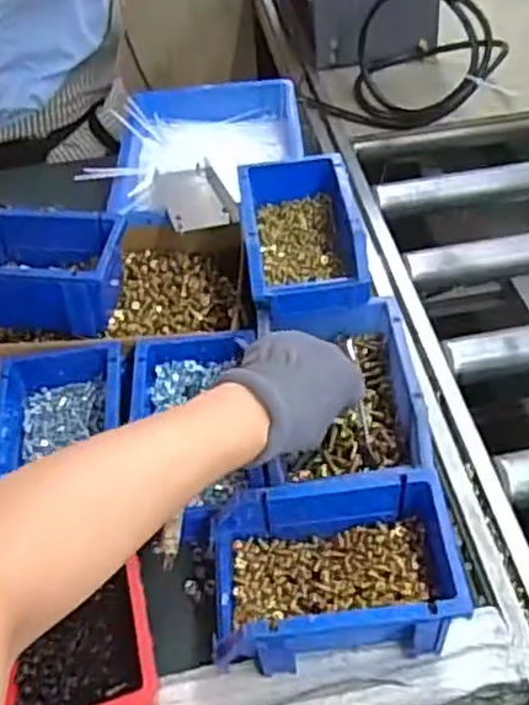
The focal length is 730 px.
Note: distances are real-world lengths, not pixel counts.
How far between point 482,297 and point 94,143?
699 millimetres

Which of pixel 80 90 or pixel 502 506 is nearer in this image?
pixel 502 506

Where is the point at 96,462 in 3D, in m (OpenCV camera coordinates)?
(-0.081, 0.053, 0.361)

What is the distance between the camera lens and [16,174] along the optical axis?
1.268m

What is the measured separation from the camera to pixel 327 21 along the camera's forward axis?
112.5cm

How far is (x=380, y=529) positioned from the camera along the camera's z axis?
1.702ft

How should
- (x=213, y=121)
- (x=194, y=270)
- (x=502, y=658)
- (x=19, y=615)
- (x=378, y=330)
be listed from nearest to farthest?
(x=19, y=615)
(x=502, y=658)
(x=378, y=330)
(x=194, y=270)
(x=213, y=121)

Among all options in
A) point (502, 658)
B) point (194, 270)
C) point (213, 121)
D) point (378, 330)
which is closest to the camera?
point (502, 658)

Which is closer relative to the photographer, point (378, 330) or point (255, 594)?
point (255, 594)

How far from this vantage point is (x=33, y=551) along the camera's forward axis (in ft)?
1.007

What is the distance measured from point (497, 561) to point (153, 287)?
40.0 cm

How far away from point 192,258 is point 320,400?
31.4 centimetres

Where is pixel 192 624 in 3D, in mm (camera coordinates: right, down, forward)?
(-50, 190, 518)

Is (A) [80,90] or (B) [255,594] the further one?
(A) [80,90]

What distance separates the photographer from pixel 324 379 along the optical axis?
50.0cm

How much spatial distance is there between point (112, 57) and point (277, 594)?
1100 millimetres

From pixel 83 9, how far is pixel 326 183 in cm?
65.5

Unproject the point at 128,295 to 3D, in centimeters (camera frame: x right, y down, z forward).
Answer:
(-13.0, -5.5, 71.3)

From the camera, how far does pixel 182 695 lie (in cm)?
48.1

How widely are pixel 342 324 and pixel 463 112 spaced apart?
1.879 ft

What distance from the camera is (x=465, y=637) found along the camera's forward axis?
48.7 centimetres

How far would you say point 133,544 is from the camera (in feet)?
1.218

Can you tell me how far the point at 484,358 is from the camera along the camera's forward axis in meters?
0.730
